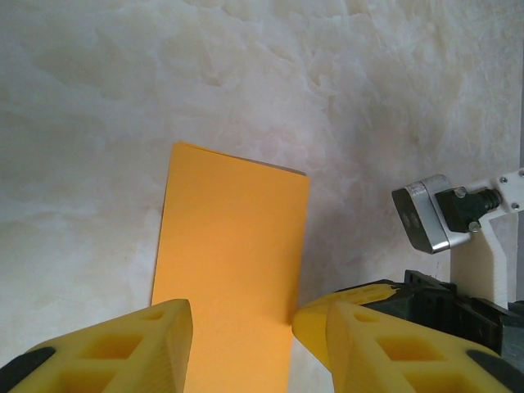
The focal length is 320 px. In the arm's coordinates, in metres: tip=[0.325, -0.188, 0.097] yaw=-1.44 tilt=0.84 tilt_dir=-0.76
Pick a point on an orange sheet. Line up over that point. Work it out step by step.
Orange sheet: pixel (233, 220)
Where the gripper would land: (148, 272)
Offset right in the image ~ 0.050 m
Offset up in the image ~ 0.025 m
Image right, in the arm's axes = (cos(yaw), sin(yaw)) = (cos(-1.44), sin(-1.44)) = (0.130, -0.991)
Image up, in the arm's axes = (-sin(yaw), cos(yaw)) = (0.991, 0.130)
Move = offset right * image right + offset up * image up = 0.050 * (0.130, -0.991) + 0.025 * (0.991, 0.130) = (0.031, -0.046) m
New position = tip + move = (0.325, -0.188) + (0.031, -0.046) = (0.356, -0.234) m
Length of the move = sqrt(0.031**2 + (-0.046)**2) = 0.055 m
Lined up already (within 0.02 m)? 0.055 >= 0.02, so no
